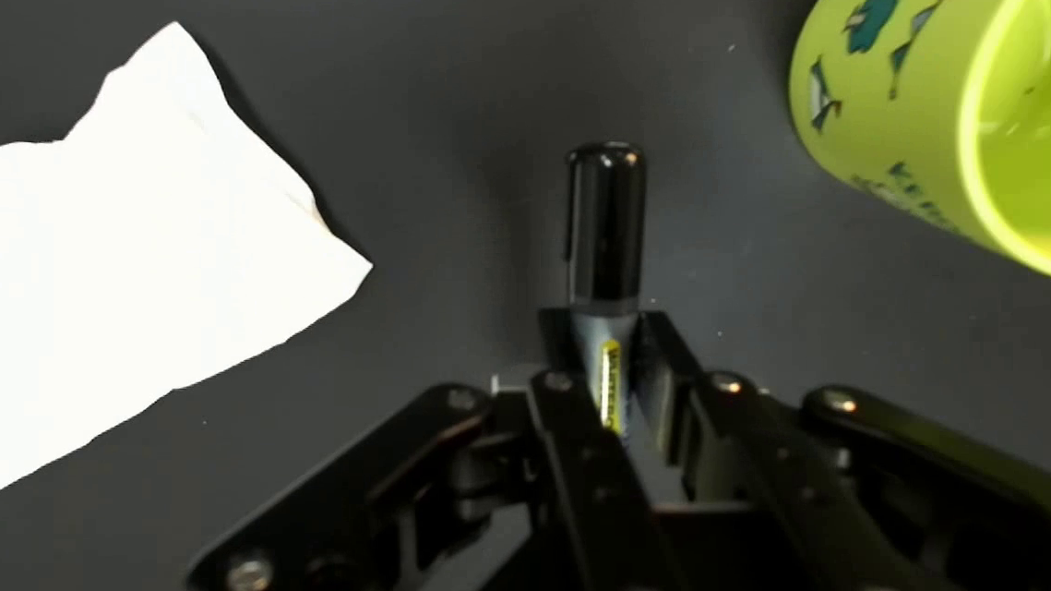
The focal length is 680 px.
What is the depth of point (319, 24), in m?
0.222
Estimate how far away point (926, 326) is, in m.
0.259
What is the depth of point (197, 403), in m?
0.274
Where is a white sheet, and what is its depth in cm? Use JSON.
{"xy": [113, 266], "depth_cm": 25.1}
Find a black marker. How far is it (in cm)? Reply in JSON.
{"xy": [607, 280], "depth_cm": 16.1}
